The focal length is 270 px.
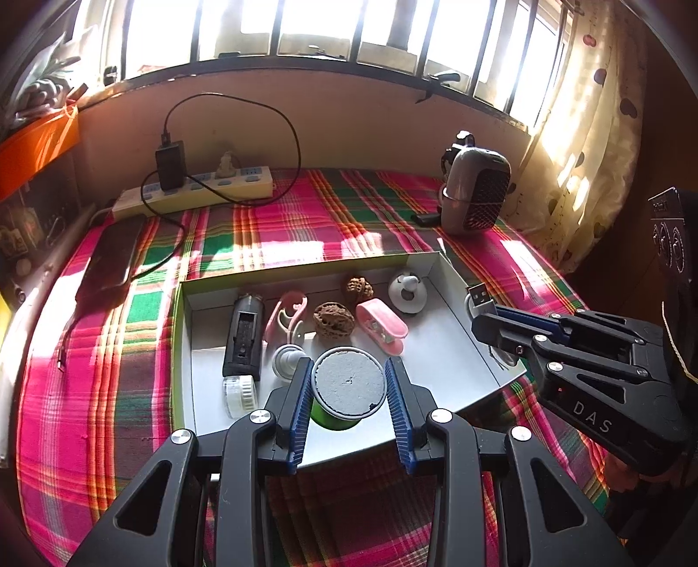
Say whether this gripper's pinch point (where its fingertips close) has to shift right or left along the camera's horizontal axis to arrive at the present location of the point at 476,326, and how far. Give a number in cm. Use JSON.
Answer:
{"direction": "right", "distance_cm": 8.1}

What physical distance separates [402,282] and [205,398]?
0.608ft

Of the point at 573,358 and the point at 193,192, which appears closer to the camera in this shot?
the point at 573,358

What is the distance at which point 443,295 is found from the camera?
0.862 ft

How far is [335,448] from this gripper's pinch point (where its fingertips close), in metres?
0.07

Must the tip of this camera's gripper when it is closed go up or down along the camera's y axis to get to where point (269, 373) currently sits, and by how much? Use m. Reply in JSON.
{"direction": "down", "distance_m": 0.020}

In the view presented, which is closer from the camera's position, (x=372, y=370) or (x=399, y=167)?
(x=372, y=370)

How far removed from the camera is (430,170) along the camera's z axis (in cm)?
55.0

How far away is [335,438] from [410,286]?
5.60 inches

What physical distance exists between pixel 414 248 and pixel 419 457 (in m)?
0.29

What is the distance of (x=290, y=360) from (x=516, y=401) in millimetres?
194

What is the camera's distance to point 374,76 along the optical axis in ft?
1.20

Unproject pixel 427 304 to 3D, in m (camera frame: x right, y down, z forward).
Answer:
(0.077, 0.008, 0.256)

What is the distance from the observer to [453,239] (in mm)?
364

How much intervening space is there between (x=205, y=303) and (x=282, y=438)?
167 millimetres

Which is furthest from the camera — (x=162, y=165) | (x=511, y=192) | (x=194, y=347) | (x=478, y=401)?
(x=511, y=192)

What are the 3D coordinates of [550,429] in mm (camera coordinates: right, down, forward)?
(185, 122, 173)

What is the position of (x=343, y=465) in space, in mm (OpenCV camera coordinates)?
(-4, 106, 145)

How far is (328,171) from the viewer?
469 mm

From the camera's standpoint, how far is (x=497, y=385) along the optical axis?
0.20m

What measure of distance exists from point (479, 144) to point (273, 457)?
0.70 metres

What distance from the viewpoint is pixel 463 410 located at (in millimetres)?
159

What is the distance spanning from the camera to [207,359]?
178 mm

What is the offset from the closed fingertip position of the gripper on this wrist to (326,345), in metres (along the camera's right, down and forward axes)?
(-0.017, 0.003, 0.075)

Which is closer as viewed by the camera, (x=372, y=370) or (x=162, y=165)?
(x=372, y=370)

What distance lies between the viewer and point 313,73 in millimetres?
338

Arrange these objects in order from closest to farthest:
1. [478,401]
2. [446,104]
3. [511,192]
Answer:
[478,401], [446,104], [511,192]
